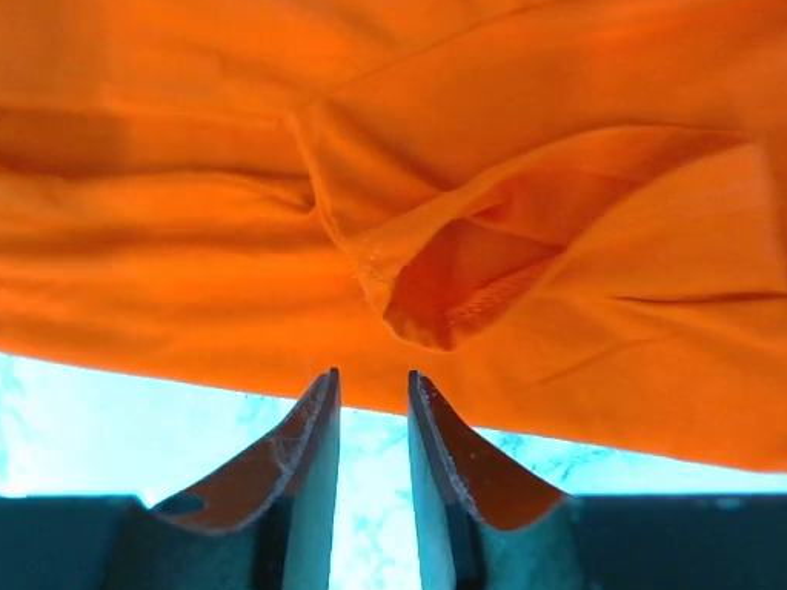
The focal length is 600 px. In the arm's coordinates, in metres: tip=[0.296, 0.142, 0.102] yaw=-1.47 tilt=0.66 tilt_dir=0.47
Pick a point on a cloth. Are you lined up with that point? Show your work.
Cloth: at (555, 172)
Where the gripper would land, going straight down: (429, 311)
Gap right in the image ~ 0.041 m
Gap up in the image ~ 0.049 m
Image right, in the arm's axes = (cos(yaw), sin(yaw)) = (cos(-1.47), sin(-1.47)) = (0.101, -0.995)
Image up, in the arm's axes = (-sin(yaw), cos(yaw)) = (0.995, 0.101)
Move = gap right * image right + gap up * image up = 0.041 * (0.101, -0.995) + 0.049 * (0.995, 0.101) = (0.053, -0.036) m
Target = tip + move = (0.296, 0.142) + (0.053, -0.036) = (0.349, 0.106) m
Distance to move = sqrt(0.053**2 + (-0.036)**2) = 0.064 m
Lined up (within 0.02 m)? 0.064 >= 0.02, so no
